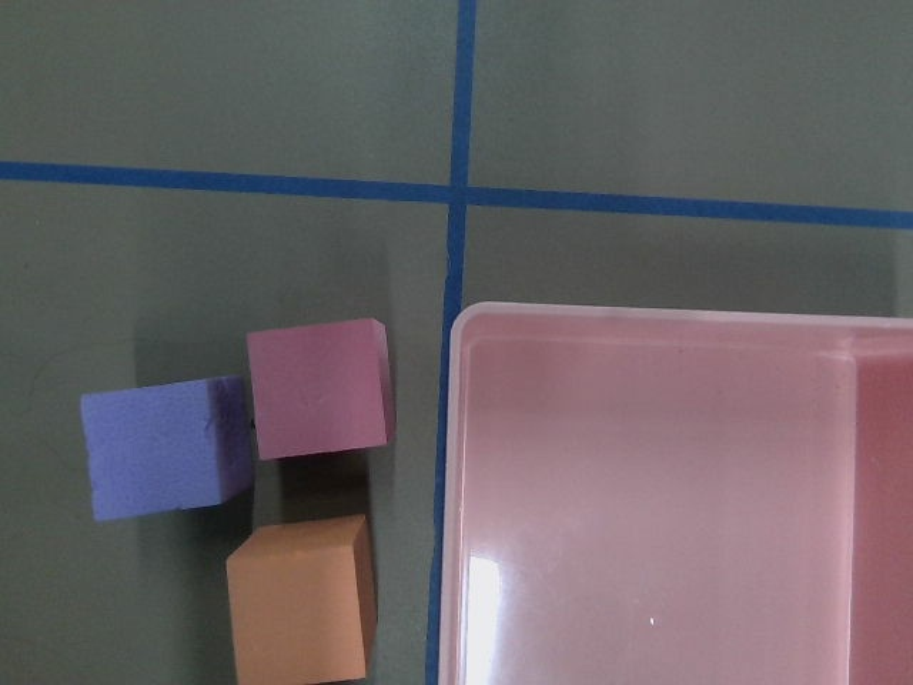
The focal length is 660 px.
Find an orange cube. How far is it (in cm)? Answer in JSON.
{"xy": [300, 577], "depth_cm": 31.1}
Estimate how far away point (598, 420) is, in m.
0.38
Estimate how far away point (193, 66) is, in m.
0.38
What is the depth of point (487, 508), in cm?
37.6
